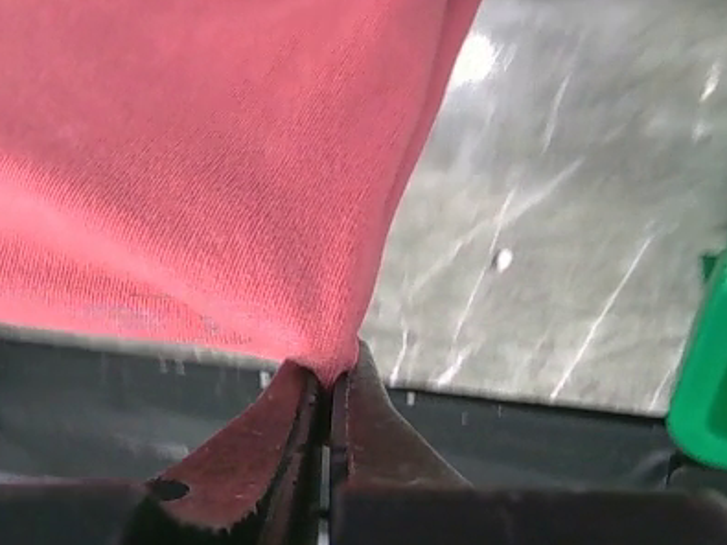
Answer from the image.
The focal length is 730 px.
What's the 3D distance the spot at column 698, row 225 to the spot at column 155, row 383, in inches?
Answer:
Roughly 11.5 in.
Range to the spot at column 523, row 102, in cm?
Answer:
26.0 cm.
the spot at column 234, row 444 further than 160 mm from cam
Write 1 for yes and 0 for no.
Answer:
0
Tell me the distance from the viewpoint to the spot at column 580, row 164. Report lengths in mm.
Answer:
It's 265 mm away.
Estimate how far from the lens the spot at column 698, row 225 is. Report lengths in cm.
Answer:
Depth: 26.2 cm.
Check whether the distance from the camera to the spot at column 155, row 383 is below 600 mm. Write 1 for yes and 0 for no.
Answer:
1
